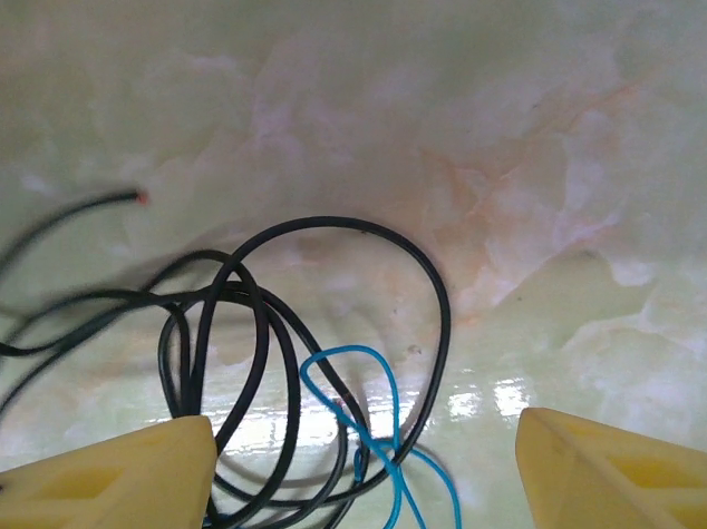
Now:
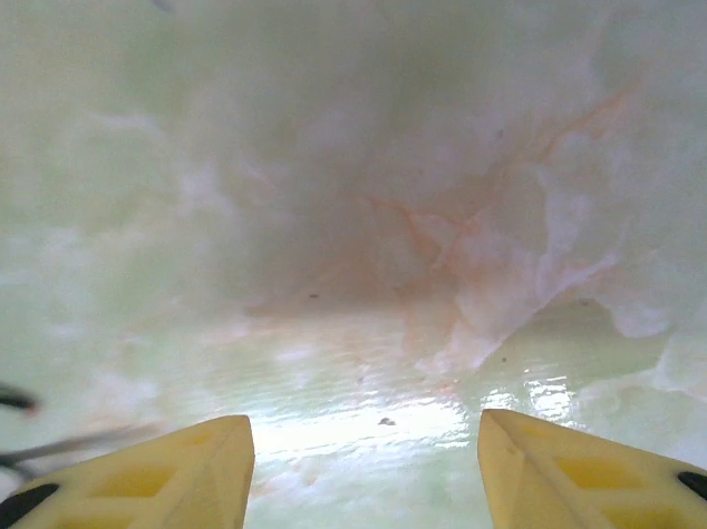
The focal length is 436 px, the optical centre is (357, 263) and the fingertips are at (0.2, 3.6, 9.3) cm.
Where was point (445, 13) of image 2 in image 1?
[500, 0]
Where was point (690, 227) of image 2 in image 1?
[677, 197]
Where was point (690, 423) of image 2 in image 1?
[663, 362]
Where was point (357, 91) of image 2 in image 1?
[419, 57]
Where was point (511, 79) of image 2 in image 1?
[548, 61]
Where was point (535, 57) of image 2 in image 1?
[570, 45]
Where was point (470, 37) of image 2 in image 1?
[518, 22]
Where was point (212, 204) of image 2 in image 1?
[280, 142]
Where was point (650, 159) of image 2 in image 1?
[652, 139]
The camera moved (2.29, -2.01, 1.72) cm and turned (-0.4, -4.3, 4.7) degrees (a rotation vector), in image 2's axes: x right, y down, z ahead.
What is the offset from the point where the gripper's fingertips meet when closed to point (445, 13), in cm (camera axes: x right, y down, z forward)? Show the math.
Match in image 1: (500, 0)
Lens distortion: small
With the camera's turn undone = (500, 0) rotated by (0.4, 4.3, -4.7) degrees = (515, -24)
Shift in x = 515 - 445 = 70 px
Pixels from centre = 515 - 357 = 158 px
Depth = (focal length · move right - pixels from centre · move ahead) / shift = (436 · 2.29 - 158 · 1.72) / 70 = (998.44 - 271.76) / 70 = 726.68 / 70 = 10.4 cm
Right of the camera = (x - centre x) · depth / focal length = (445 - 357) · 10.4 / 436 = 2.1 cm
Down from the camera = (y - centre y) · depth / focal length = (13 - 263) · 10.4 / 436 = -6.0 cm
From the fingertips = (right, down, depth) - fingertips = (2.1, -6.0, 10.4) - (0.2, 3.6, 9.3) = (1.9, -9.6, 1.1) cm
Between the fingers? no
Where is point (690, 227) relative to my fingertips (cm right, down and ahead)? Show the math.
Match in image 1: (677, 197)
Lens distortion: small
With the camera's turn undone = (677, 197) rotated by (0.4, 4.3, -4.7) degrees = (724, 161)
Shift in y = 161 - 227 = -66 px
Pixels from centre = 161 - 263 = -102 px
Depth = (focal length · move down - pixels from centre · move ahead) / shift = (436 · (-2.01) - (-102) · 1.72) / (-66) = (-876.36 - (-175.44)) / (-66) = -700.92 / (-66) = 10.6 cm
Right of the camera = (x - centre x) · depth / focal length = (690 - 357) · 10.6 / 436 = 8.1 cm
Down from the camera = (y - centre y) · depth / focal length = (227 - 263) · 10.6 / 436 = -0.9 cm
From the fingertips = (right, down, depth) - fingertips = (8.1, -0.9, 10.6) - (0.2, 3.6, 9.3) = (7.9, -4.5, 1.3) cm
Between the fingers? no
